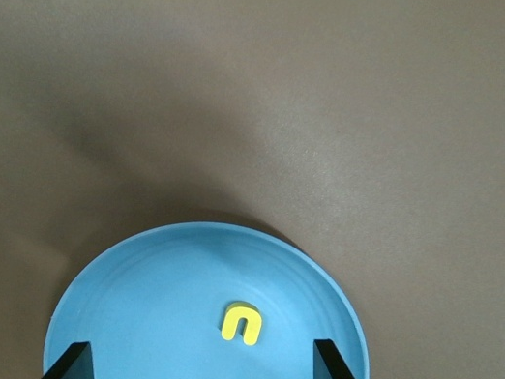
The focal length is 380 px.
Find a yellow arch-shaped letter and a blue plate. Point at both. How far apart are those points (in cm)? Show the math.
Yellow arch-shaped letter: at (240, 309), depth ~ 23.1 cm
Blue plate: at (150, 302), depth ~ 23.6 cm
Offset in the image plane ~ 5.7 cm
Depth offset = 23.6 - 23.1 = 0.5 cm
Distance = sqrt(offset in the image plane**2 + depth offset**2) = sqrt(5.7**2 + 0.5**2) = 5.7 cm
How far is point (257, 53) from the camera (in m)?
0.215
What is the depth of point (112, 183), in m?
0.229
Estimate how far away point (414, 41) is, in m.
0.213
